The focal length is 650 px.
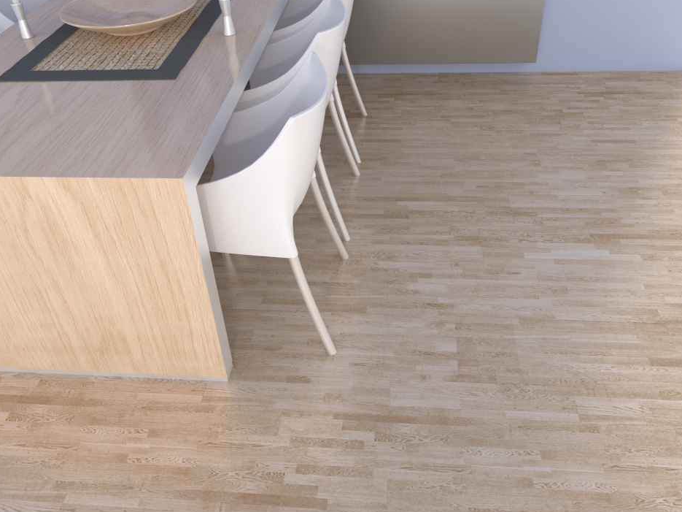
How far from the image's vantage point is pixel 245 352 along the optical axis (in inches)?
80.8

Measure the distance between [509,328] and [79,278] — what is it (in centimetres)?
131

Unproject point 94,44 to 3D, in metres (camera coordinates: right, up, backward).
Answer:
(-0.87, 0.74, -2.25)

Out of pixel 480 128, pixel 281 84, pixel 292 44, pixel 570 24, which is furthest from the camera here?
pixel 570 24

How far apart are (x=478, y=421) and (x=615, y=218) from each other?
3.81 feet

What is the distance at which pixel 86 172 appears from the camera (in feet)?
5.11

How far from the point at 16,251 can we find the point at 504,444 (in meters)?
1.40

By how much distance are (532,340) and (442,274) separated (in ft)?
1.35

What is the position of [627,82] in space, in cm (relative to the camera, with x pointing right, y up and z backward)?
(154, 93, -350)

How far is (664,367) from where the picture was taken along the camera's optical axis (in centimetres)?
194

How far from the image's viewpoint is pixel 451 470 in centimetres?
169

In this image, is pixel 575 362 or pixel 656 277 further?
pixel 656 277

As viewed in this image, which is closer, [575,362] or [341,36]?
[575,362]

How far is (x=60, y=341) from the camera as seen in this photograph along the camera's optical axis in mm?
1915

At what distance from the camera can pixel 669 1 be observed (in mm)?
3370

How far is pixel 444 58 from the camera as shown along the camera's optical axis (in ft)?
11.8

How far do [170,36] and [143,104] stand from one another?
56 centimetres

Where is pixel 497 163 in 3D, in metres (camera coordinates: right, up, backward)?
(0.70, 0.41, -2.89)

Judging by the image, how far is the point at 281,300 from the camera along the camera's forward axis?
2.24 m

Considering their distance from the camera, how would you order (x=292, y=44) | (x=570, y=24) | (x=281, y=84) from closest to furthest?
1. (x=281, y=84)
2. (x=292, y=44)
3. (x=570, y=24)

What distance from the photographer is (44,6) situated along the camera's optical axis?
8.70ft

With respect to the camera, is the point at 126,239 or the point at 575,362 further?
the point at 575,362

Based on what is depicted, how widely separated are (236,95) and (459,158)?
129 centimetres
